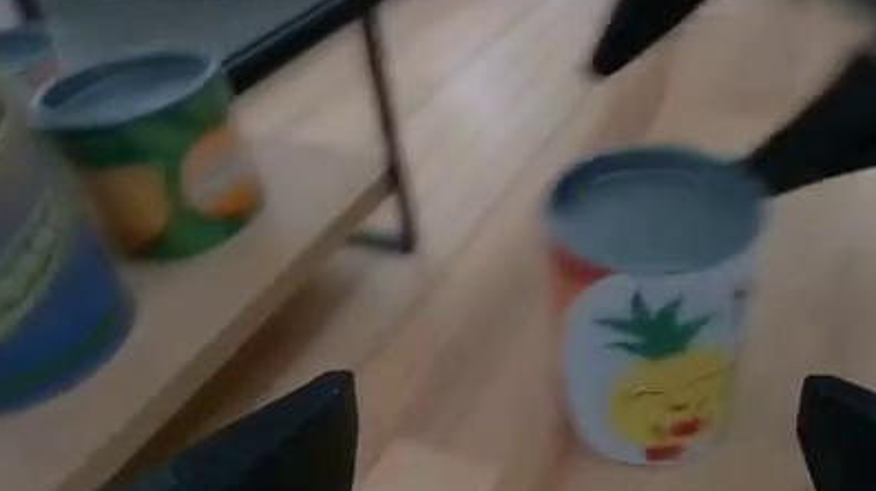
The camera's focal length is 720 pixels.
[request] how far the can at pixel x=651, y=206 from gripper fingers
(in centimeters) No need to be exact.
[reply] 11
